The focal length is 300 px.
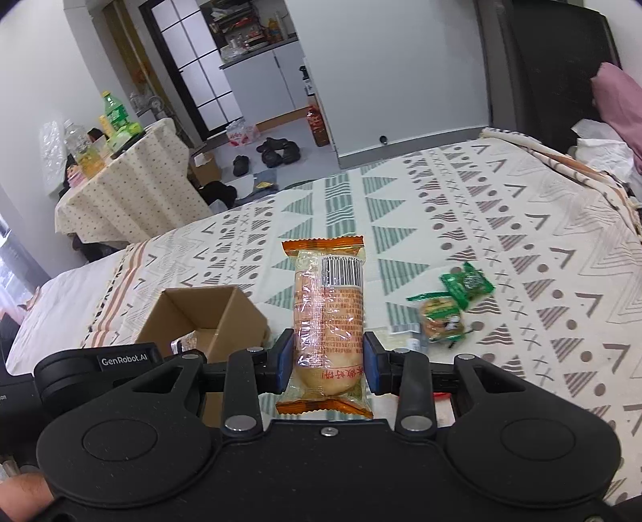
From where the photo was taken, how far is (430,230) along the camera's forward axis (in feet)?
1.48

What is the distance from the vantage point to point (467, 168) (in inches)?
20.69

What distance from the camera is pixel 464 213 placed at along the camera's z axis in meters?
0.45

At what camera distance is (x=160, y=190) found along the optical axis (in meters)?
0.86

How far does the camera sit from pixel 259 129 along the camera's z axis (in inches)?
100.33

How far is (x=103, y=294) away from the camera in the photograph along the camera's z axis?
0.66m

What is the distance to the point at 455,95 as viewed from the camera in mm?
1321

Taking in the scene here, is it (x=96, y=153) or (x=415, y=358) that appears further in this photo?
(x=96, y=153)

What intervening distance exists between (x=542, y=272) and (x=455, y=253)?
0.13 metres

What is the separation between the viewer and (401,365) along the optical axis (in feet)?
0.30

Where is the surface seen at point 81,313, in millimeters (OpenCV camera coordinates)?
(-717, 143, 634)

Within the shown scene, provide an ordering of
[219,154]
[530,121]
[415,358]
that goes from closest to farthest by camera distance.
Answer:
[415,358]
[530,121]
[219,154]

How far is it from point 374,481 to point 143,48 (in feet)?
12.22

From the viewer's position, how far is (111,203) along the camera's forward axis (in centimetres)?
75.0

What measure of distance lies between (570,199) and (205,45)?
333.8 centimetres

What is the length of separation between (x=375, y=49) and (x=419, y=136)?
552 mm

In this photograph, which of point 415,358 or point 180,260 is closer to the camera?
point 415,358

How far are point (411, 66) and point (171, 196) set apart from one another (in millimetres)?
1269

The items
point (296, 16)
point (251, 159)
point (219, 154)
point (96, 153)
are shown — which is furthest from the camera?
point (219, 154)

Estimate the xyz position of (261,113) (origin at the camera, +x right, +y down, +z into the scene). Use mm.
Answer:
(-631, -1392, 2475)

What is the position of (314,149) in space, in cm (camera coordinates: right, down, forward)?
(-9.9, -76.6, 189.8)

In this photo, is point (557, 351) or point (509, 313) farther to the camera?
point (509, 313)

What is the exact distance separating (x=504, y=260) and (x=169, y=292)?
48.4cm
